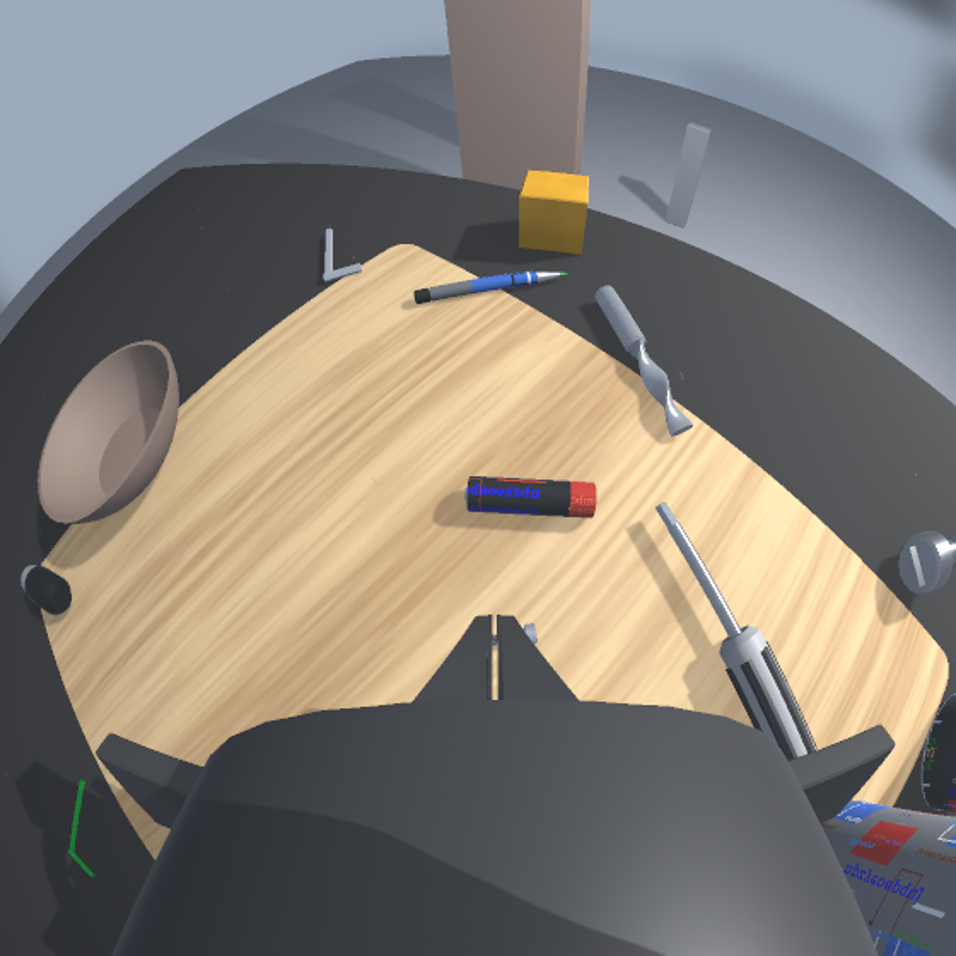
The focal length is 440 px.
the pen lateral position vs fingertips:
Left: 5 mm
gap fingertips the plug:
243 mm
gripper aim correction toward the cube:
Right: 36 mm; up: 141 mm
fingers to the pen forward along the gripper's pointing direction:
167 mm
